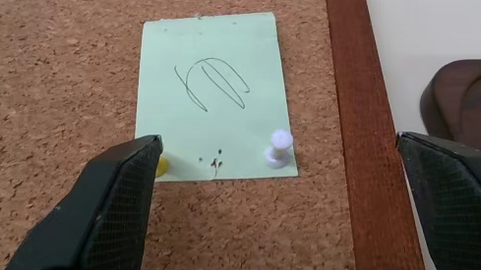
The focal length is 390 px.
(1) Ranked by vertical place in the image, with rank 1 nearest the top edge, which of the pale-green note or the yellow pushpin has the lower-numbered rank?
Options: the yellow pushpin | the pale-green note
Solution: the pale-green note
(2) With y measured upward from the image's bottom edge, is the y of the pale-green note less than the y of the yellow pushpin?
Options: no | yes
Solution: no
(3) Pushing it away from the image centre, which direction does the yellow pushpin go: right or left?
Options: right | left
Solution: left
